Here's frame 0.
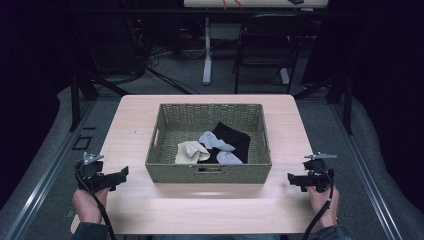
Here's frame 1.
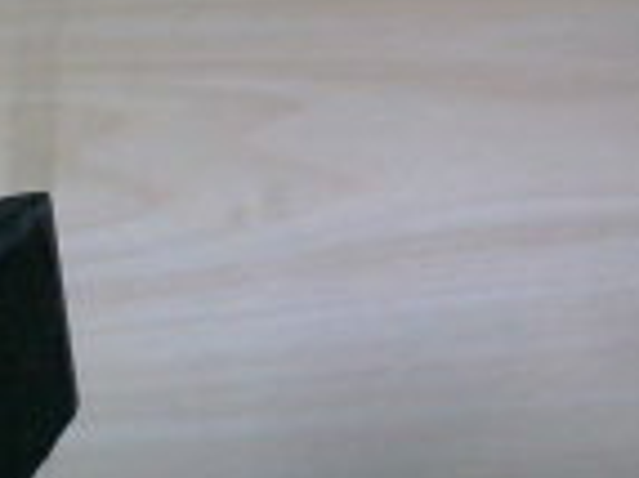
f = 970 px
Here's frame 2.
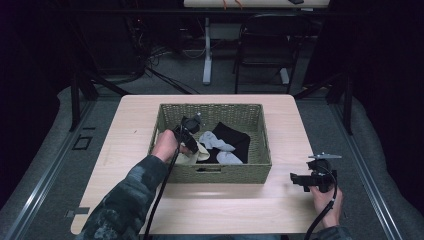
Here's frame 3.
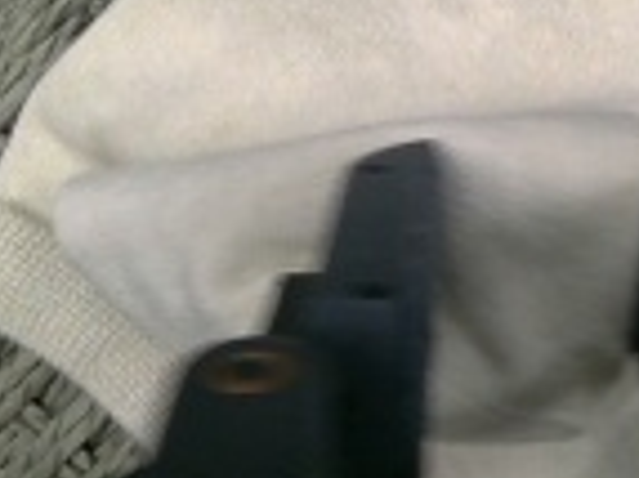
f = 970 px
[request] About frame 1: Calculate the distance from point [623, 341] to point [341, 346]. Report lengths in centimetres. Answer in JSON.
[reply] {"value_cm": 5.7}
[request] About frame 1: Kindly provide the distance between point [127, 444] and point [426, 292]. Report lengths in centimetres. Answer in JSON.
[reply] {"value_cm": 6.4}
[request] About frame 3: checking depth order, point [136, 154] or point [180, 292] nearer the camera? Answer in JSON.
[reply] {"value": "point [180, 292]"}
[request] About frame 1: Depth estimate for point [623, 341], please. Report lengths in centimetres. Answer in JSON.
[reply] {"value_cm": 18.9}
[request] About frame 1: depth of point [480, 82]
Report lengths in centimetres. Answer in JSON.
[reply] {"value_cm": 22.1}
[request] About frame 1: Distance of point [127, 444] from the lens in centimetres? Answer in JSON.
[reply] {"value_cm": 19.0}
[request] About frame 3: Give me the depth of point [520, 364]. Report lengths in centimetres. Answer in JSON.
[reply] {"value_cm": 11.2}
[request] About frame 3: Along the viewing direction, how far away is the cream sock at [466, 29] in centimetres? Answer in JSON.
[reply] {"value_cm": 11.8}
